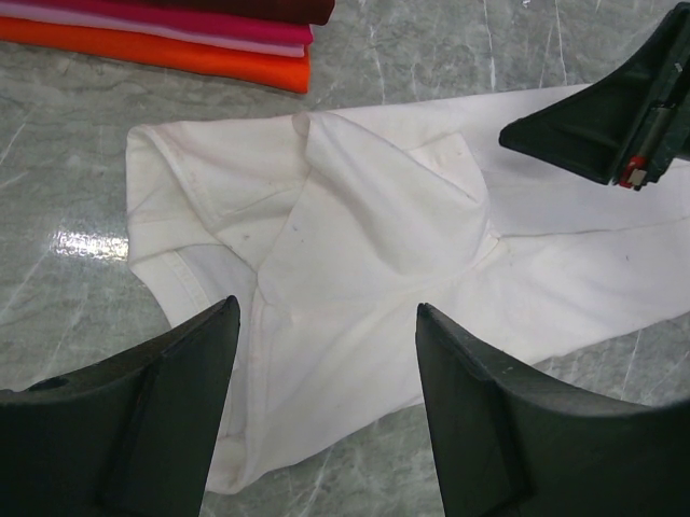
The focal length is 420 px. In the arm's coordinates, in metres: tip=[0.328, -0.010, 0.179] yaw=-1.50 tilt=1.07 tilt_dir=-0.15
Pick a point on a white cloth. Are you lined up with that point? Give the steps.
White cloth: pixel (336, 220)
Spot straight below the gripper: (252, 316)
Offset right in the picture ≈ 0.061 m
Offset up in the picture ≈ 0.074 m
Picture right, in the arm's axes = (cos(yaw), sin(yaw)) = (cos(-1.50), sin(-1.50)) = (0.071, -0.997)
Picture up, in the arm's axes = (-sin(yaw), cos(yaw)) = (0.997, 0.071)
Move = offset right × picture right + offset up × picture up = 0.061 × (0.071, -0.997) + 0.074 × (0.997, 0.071) = (0.078, -0.056) m
Target = tip + move = (0.328, -0.010) + (0.078, -0.056) = (0.406, -0.066) m
Distance to move = √(0.078² + (-0.056)²) = 0.096 m
Lined up (within 0.02 m)? 0.096 ≥ 0.02, so no
